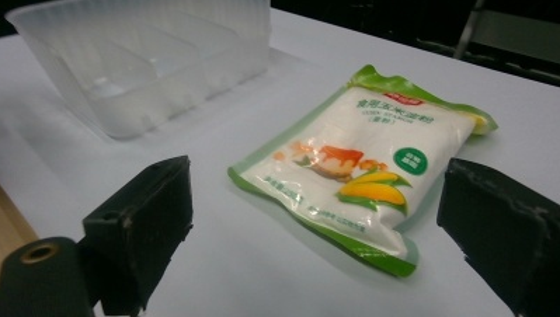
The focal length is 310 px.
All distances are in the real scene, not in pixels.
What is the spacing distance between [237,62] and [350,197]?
21.5 centimetres

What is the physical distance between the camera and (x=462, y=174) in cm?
8.1

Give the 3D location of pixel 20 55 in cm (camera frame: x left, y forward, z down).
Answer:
(36.3, 42.9, -14.4)

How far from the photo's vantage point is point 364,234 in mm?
193

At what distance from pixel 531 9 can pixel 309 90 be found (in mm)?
1679

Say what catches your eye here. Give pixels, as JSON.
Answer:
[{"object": "clear plastic tray", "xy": [142, 51]}]

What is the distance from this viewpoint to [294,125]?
0.309 metres

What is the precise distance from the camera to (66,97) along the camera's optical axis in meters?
0.310

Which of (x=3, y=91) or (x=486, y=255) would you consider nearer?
(x=486, y=255)

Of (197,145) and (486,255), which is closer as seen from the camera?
(486,255)

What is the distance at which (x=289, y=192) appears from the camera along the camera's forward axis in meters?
0.233

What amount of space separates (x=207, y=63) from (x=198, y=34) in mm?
94

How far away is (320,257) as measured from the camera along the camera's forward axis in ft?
0.676

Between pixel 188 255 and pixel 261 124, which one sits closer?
pixel 188 255

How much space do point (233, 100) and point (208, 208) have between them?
0.154m

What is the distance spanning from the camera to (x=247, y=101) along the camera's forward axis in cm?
34.8

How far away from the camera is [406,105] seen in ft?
0.911

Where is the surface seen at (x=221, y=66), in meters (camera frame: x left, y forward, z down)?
(0.063, 0.329, -0.099)
